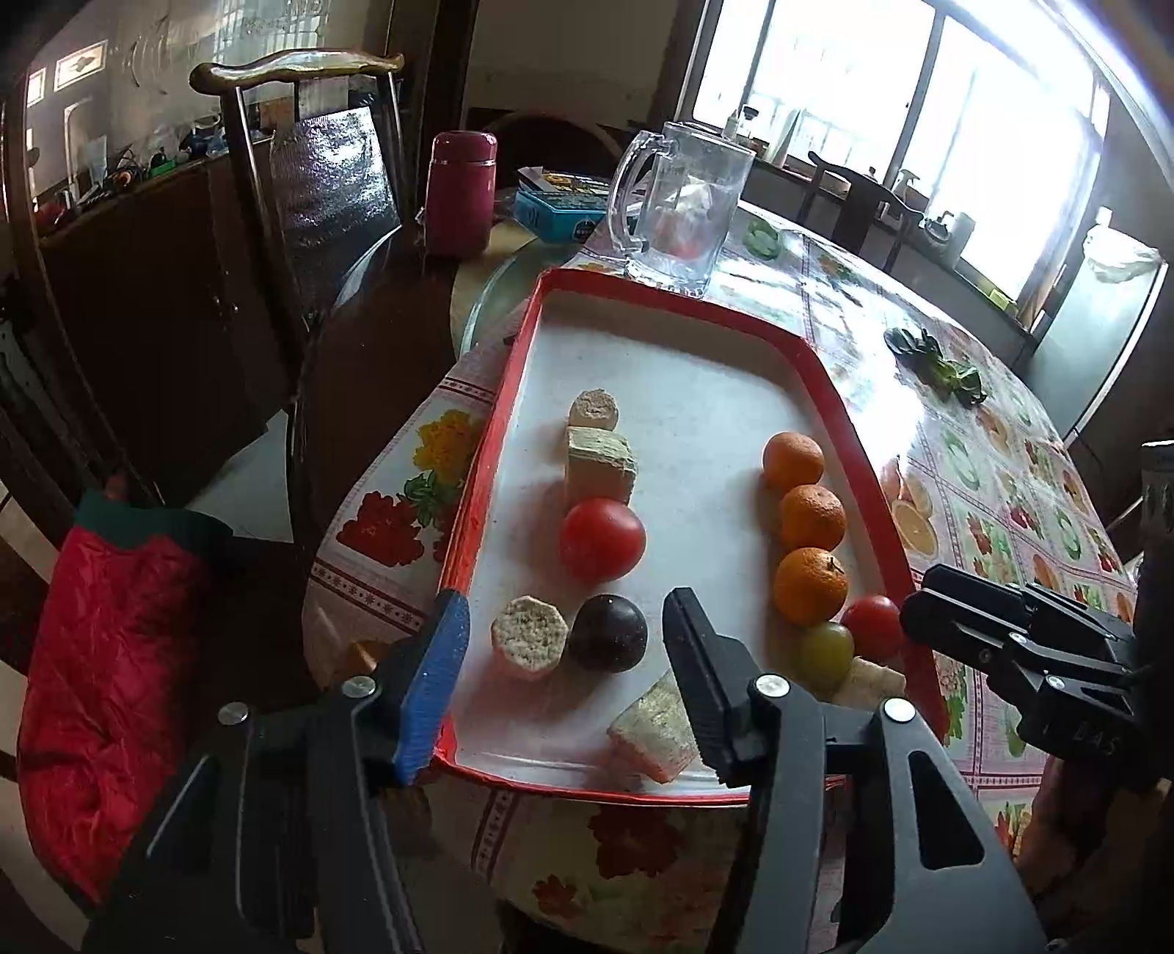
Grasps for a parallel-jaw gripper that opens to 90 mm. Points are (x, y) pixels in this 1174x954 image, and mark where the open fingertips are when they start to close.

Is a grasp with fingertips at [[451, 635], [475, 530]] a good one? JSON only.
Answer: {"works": false, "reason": "misses"}

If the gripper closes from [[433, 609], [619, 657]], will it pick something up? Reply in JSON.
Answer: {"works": false, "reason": "blocked"}

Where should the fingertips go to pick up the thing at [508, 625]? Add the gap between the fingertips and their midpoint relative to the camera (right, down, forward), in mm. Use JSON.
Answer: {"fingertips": [[485, 724], [544, 583]], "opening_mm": 56, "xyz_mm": [-16, 57, 146]}

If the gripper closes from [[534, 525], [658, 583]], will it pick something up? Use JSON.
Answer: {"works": true}

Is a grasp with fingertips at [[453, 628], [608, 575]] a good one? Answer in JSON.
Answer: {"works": false, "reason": "finger_hits_object"}

